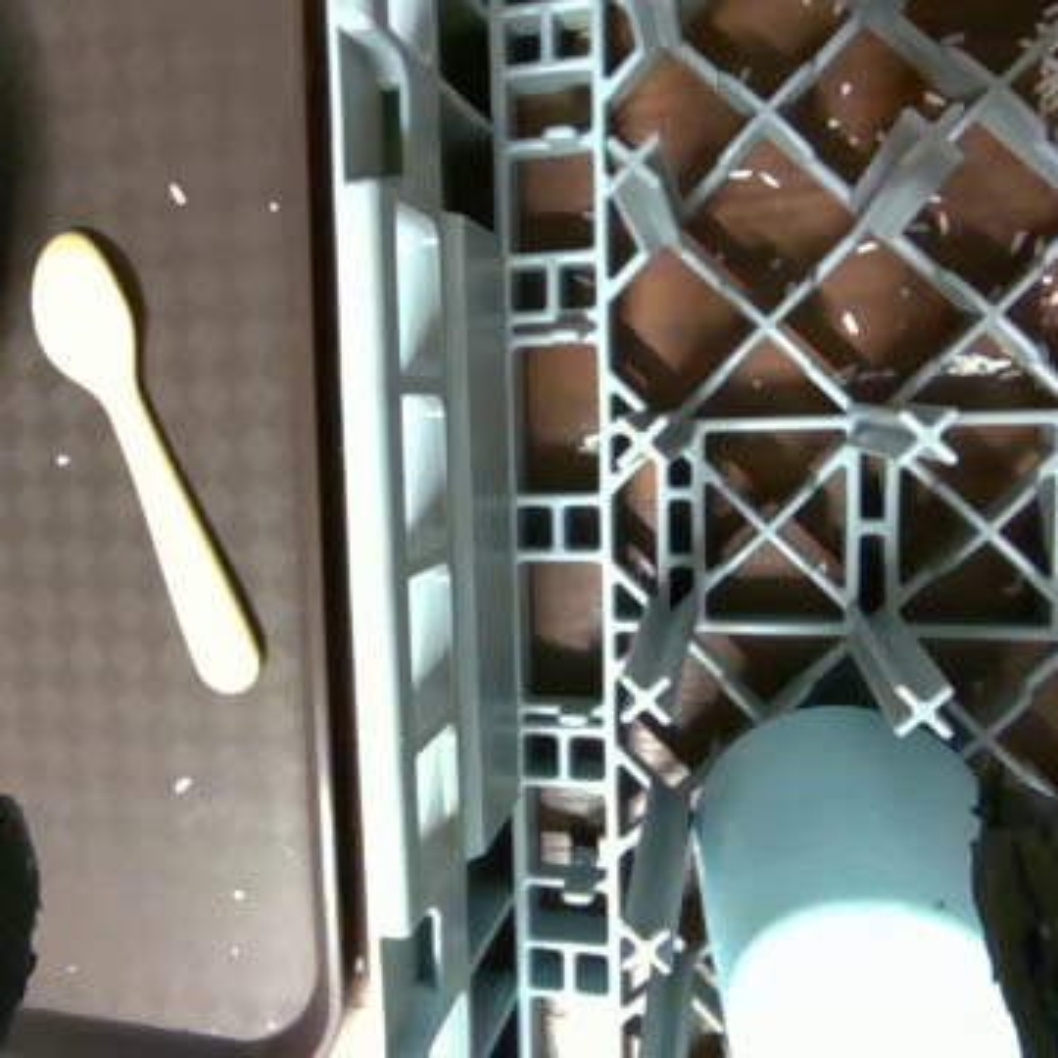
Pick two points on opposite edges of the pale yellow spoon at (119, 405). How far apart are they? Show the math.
True size ≈ 15.8 cm
Endpoints: (51, 245), (240, 688)
Size in pixels = √((240 - 51)² + (688 - 245)²) = 482 px
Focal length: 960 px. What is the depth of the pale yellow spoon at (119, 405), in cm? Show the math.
Distance from the camera = focal length · true size / size in pixels = 960 · 15.8 / 482 = 31.5 cm
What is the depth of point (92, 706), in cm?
33.3
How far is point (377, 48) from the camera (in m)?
0.193
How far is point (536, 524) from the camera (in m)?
0.277
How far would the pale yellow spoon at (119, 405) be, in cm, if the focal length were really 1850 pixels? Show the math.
Distance from the camera = focal length · true size / size in pixels = 1850 · 15.8 / 482 = 60.6 cm
